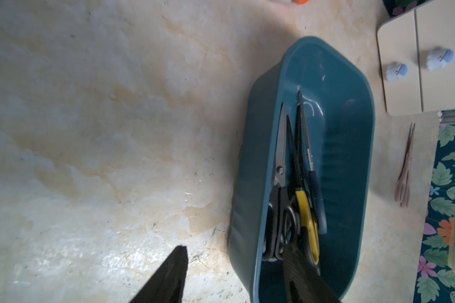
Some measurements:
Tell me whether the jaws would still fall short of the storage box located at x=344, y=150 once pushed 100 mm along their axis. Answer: Yep.
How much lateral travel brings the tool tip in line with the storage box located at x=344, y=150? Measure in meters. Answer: 0.144 right
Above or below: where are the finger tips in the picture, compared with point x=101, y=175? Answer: Below.
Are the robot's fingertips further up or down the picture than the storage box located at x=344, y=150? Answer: Down.
